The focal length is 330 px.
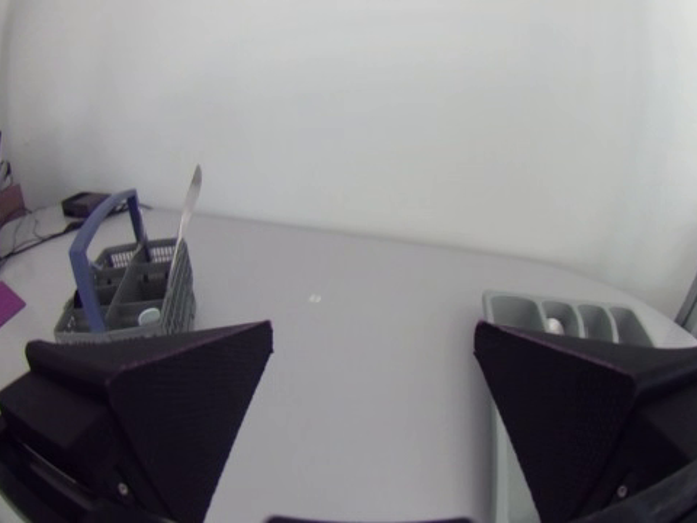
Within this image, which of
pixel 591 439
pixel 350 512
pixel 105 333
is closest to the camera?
pixel 591 439

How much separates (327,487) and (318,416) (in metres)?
0.09

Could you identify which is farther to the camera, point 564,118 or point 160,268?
point 564,118

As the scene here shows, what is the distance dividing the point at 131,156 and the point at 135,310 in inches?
32.60

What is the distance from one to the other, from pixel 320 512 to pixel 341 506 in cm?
2.1

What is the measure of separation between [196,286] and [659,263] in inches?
43.21

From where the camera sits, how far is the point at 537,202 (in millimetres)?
632

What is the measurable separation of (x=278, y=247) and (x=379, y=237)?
235 mm

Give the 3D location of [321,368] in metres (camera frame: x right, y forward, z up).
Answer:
(-0.036, 0.407, -0.136)

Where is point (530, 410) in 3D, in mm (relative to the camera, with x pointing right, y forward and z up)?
(43, 66, -37)

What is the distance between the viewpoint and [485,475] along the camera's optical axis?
261 mm

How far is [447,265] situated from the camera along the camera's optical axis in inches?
25.71

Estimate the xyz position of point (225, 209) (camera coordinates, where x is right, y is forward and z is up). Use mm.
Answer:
(-340, 861, 138)

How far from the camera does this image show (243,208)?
0.84 metres

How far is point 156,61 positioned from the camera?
2.325 ft

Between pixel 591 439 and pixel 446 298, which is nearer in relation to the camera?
pixel 591 439

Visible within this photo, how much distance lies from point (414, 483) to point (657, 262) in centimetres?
83.6

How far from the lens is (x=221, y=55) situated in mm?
664

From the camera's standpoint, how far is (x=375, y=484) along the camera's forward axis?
0.868 ft

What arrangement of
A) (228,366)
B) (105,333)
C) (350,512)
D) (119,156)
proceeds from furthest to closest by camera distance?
(119,156) → (105,333) → (350,512) → (228,366)

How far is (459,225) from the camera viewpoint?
0.71 m

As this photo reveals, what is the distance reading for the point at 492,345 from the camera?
3.46 inches

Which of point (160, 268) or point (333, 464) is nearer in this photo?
point (333, 464)
